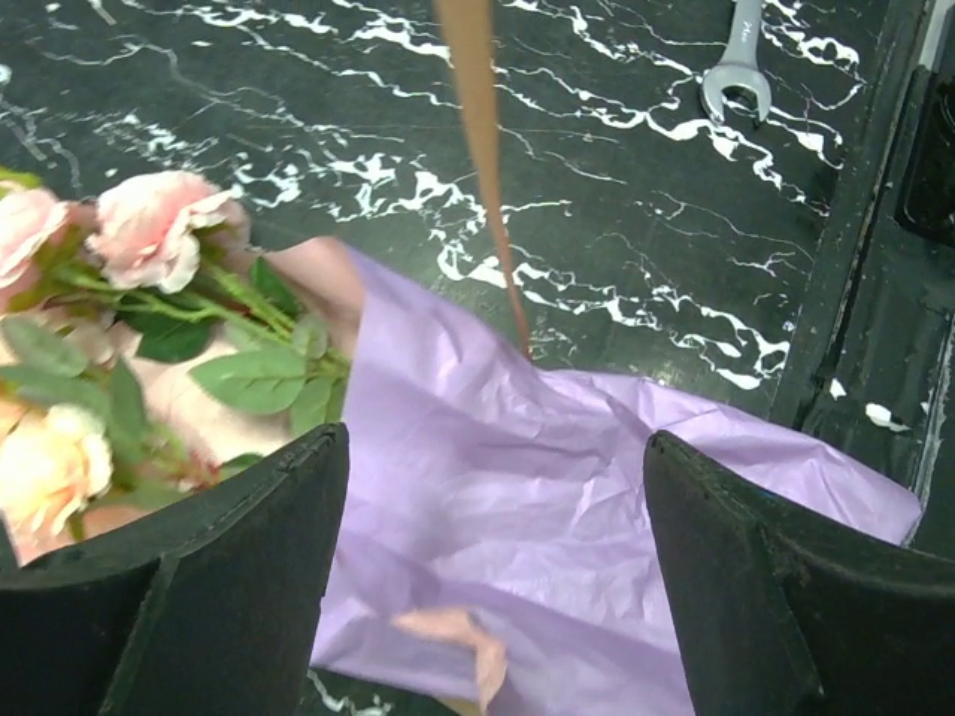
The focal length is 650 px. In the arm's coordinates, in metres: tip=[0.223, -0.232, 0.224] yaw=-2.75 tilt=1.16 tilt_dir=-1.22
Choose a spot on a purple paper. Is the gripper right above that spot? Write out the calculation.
Purple paper: at (494, 513)
Going straight down, the gripper lands at: (465, 491)
Gap right in the image ~ 0.013 m
Gap up in the image ~ -0.008 m
Image right, in the arm's axes = (cos(yaw), sin(yaw)) = (cos(-2.75), sin(-2.75)) = (-0.924, -0.382)
Image up, in the arm's axes = (-sin(yaw), cos(yaw)) = (0.382, -0.924)
Move = gap right * image right + gap up * image up = 0.013 * (-0.924, -0.382) + (-0.008) * (0.382, -0.924) = (-0.015, 0.002) m
Goal = tip + move = (0.223, -0.232) + (-0.015, 0.002) = (0.208, -0.230) m
Distance to move = sqrt((-0.015)**2 + 0.002**2) = 0.015 m
Lined up (within 0.02 m)? 0.015 < 0.02, so yes
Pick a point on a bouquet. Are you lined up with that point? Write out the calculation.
Bouquet: at (108, 282)
Going straight down, the gripper lands at: (465, 491)
Gap right in the image ~ -0.184 m
Gap up in the image ~ 0.107 m
Image right, in the arm's axes = (cos(yaw), sin(yaw)) = (cos(-2.75), sin(-2.75)) = (-0.924, -0.382)
Image up, in the arm's axes = (-sin(yaw), cos(yaw)) = (0.382, -0.924)
Move = gap right * image right + gap up * image up = -0.184 * (-0.924, -0.382) + 0.107 * (0.382, -0.924) = (0.211, -0.029) m
Goal = tip + move = (0.223, -0.232) + (0.211, -0.029) = (0.434, -0.261) m
Distance to move = sqrt(0.211**2 + (-0.029)**2) = 0.213 m
Lined up (within 0.02 m)? 0.213 >= 0.02, so no
